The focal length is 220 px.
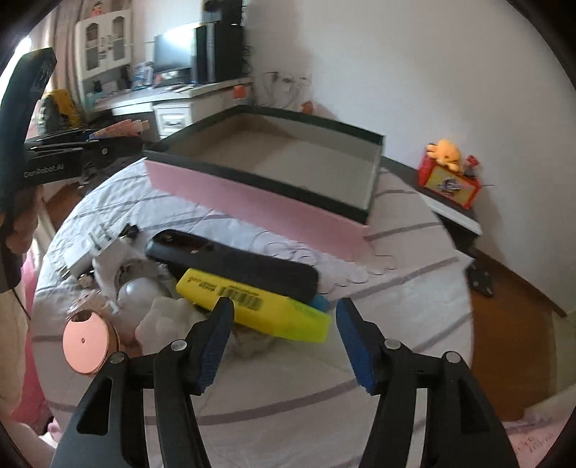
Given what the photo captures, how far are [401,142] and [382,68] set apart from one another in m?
0.432

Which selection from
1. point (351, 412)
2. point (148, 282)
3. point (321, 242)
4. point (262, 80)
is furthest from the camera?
point (262, 80)

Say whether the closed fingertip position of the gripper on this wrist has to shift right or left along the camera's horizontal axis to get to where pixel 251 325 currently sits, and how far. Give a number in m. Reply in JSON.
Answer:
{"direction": "left", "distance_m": 0.020}

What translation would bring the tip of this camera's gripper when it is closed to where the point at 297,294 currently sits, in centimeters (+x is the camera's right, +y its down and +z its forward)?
(0.9, -0.4, 2.2)

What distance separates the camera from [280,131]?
0.372 meters

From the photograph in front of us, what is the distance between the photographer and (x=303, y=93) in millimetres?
1049

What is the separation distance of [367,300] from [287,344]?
7.6 cm

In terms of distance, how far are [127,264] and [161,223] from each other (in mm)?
84

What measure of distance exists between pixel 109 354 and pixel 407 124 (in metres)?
1.339

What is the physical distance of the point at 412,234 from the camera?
9.09 inches

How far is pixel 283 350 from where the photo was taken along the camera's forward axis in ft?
0.473

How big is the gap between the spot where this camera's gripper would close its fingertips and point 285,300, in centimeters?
0.5

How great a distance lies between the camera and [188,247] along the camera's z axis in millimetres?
166

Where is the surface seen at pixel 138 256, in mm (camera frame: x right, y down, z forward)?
(-119, 8, 155)

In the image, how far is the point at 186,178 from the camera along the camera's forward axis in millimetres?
221

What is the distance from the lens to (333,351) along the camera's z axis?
0.144 metres

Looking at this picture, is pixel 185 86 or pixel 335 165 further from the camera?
pixel 185 86

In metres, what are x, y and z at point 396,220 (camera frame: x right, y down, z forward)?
(0.137, -0.032, 0.245)

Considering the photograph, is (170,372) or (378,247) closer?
(170,372)

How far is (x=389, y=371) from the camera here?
2.43 inches

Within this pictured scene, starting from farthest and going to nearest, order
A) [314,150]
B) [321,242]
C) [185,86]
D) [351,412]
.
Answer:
[185,86], [314,150], [321,242], [351,412]

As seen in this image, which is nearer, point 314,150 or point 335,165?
point 335,165

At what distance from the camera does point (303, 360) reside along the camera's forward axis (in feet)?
0.458

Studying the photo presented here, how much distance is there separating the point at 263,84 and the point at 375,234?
4.331 feet

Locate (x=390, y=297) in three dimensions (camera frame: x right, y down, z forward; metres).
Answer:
(0.094, 0.044, 0.176)

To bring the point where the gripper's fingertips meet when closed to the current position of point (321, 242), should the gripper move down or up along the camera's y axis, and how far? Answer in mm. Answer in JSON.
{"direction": "up", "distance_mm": 40}
